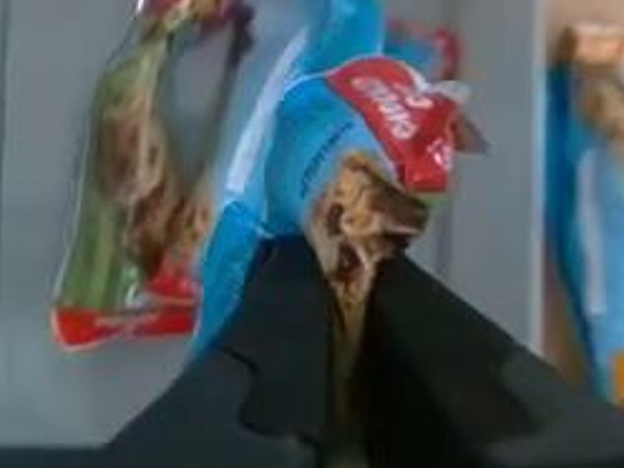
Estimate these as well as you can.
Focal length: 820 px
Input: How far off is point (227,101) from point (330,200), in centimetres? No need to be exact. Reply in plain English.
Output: The distance separating point (330,200) and point (227,101) is roughly 11 cm.
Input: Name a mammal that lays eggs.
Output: The platypus
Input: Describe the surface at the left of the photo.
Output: It is a plain grey surface.
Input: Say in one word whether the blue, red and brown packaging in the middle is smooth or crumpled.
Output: Crumpled
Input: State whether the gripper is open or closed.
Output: The gripper is closed.
